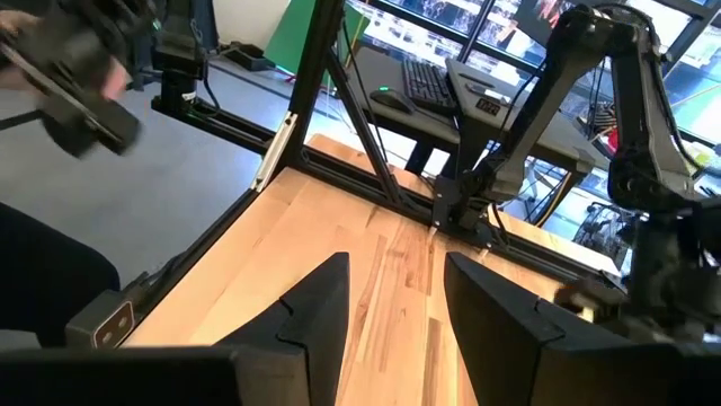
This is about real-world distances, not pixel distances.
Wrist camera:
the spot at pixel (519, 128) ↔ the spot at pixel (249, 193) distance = 457 mm
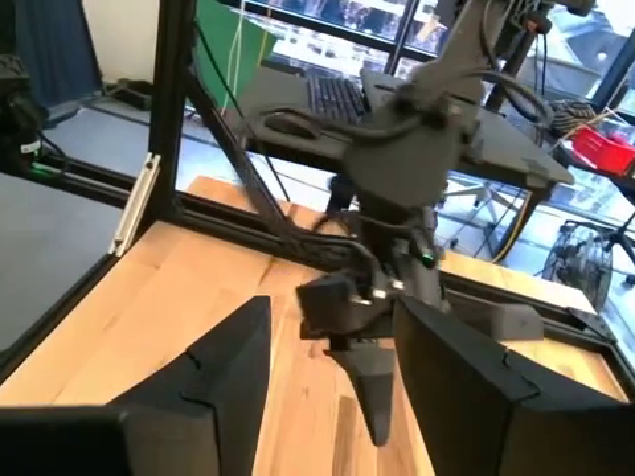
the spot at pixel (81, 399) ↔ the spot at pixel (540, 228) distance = 3304 mm
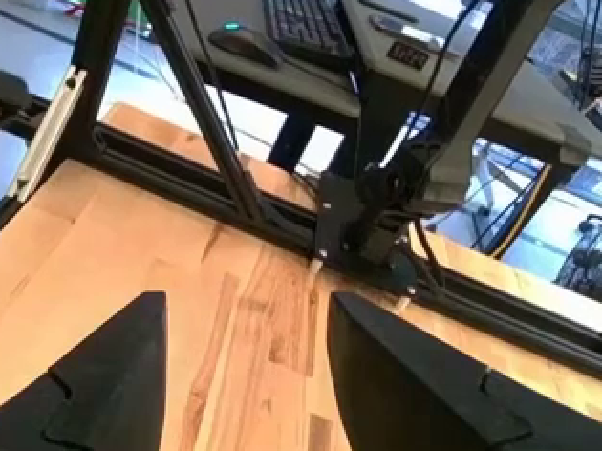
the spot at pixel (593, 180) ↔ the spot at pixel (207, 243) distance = 3331 mm
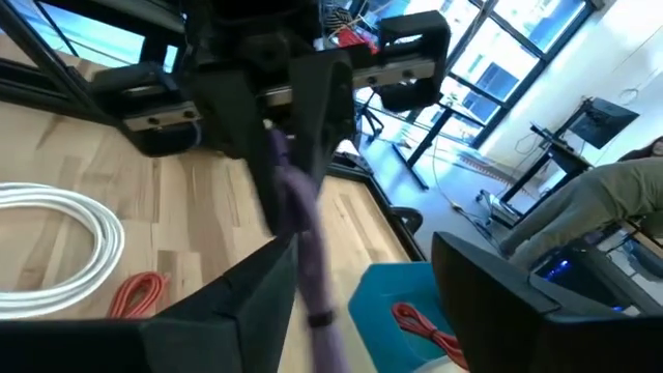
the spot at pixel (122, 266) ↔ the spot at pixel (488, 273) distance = 357 mm
